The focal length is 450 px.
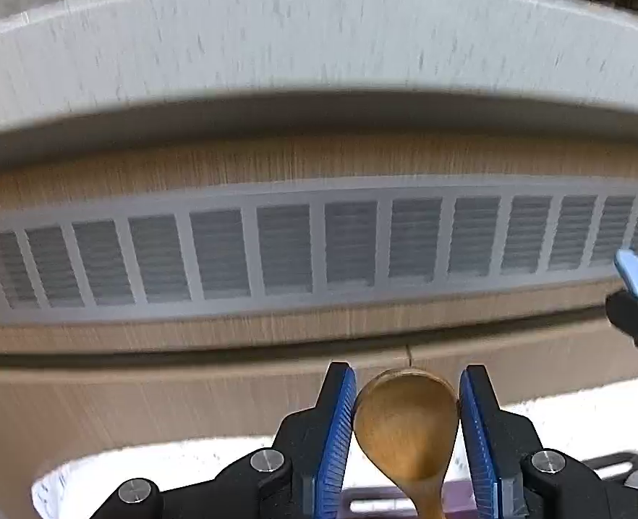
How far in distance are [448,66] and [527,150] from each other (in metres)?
0.083

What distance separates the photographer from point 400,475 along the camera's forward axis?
4.29 inches

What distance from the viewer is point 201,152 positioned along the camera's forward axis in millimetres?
223

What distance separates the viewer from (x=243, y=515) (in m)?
0.066

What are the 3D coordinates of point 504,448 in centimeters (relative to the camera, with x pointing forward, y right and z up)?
(8.0, 3.7, -3.9)

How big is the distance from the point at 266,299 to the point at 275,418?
0.365 feet

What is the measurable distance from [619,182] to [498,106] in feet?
0.368

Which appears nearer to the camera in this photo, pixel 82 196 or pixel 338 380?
pixel 338 380

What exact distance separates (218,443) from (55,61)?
285 mm

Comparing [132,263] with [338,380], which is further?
[132,263]

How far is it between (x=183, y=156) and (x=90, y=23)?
8.7 cm

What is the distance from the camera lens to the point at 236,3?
167 mm

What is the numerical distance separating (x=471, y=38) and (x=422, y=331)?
0.203m

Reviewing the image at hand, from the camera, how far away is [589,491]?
6.0 centimetres

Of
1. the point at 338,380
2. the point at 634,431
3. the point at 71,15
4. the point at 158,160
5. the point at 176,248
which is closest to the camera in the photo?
the point at 338,380

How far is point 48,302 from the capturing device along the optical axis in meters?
0.258

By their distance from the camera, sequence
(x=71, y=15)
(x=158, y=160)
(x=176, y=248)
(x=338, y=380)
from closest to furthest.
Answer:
(x=338, y=380) → (x=71, y=15) → (x=158, y=160) → (x=176, y=248)

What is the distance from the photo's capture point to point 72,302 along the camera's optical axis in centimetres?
25.9

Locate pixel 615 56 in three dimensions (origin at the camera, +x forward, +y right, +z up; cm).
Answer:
(18.3, 15.5, 11.2)

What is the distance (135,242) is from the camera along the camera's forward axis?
0.243 m

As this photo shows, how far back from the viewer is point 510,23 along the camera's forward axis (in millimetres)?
176

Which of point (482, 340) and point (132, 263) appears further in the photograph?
point (482, 340)

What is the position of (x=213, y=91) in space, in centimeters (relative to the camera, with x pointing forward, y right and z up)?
(18.6, -4.9, 7.4)
